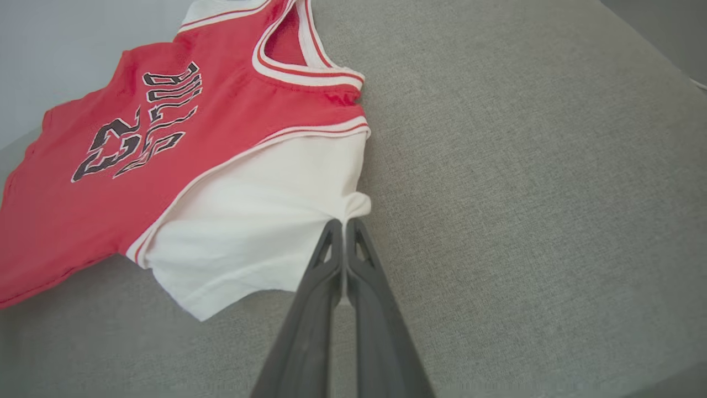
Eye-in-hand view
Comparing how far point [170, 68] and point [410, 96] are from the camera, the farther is point [170, 68].
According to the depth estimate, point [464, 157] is 19.6 centimeters from the camera.
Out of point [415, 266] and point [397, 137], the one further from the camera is point [397, 137].
